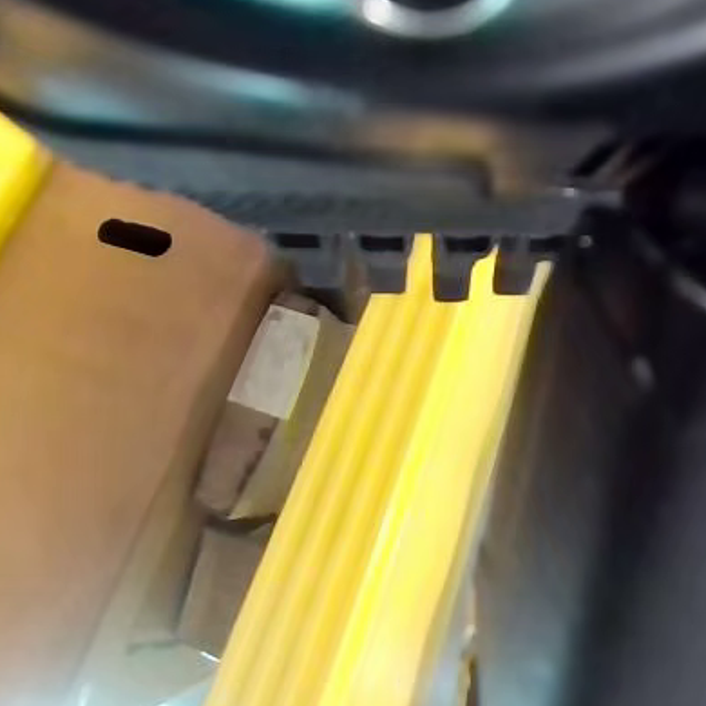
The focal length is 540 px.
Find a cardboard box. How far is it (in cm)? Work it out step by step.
Position in the image: (285, 379)
Edge pixels: (226, 520), (316, 303)
Span in the image = √((316 - 226)² + (520 - 303)²) = 235 px
True span ≈ 18.9 cm
Distance = focal length · true span / span in the image = 540 · 18.9 / 235 = 43.4 cm
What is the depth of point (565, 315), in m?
0.058
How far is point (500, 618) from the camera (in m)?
0.070
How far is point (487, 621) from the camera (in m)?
0.074
